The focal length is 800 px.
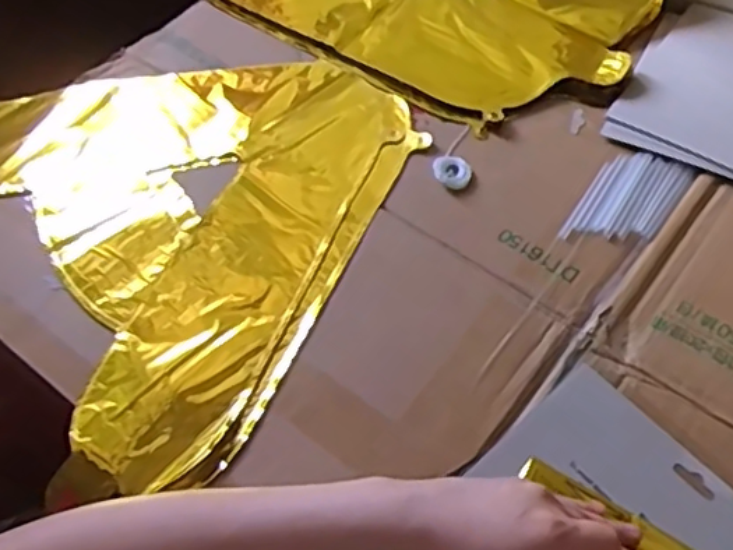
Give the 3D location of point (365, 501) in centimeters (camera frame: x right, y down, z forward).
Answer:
(-0.1, 12.0, 42.2)

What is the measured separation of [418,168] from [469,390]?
19.3cm

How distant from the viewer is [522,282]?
0.572 m

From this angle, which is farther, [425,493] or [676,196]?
[676,196]

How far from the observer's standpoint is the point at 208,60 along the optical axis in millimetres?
722

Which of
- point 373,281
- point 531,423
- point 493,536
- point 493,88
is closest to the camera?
point 493,536

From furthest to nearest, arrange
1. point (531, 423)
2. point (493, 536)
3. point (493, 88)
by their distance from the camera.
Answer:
point (493, 88) > point (531, 423) > point (493, 536)

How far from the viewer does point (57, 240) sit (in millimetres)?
628

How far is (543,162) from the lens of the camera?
2.067 feet

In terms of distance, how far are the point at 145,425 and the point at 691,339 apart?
373 mm

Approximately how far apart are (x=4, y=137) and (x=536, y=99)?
461mm

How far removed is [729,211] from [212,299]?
0.387m

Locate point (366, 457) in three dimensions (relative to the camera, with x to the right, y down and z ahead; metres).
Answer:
(0.000, 0.117, 0.512)

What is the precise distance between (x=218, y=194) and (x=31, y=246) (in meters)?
0.151

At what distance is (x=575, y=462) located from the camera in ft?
1.647

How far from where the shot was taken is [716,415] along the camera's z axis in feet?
1.666

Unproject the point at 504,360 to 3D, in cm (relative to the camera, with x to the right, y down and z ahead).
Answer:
(9.4, 5.8, 53.9)

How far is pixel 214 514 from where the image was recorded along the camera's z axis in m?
0.424

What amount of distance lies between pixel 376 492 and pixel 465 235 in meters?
0.235

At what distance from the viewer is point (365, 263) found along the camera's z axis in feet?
1.930

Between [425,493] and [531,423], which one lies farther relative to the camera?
[531,423]

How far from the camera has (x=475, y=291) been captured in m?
0.572

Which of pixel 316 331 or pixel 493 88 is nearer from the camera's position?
pixel 316 331
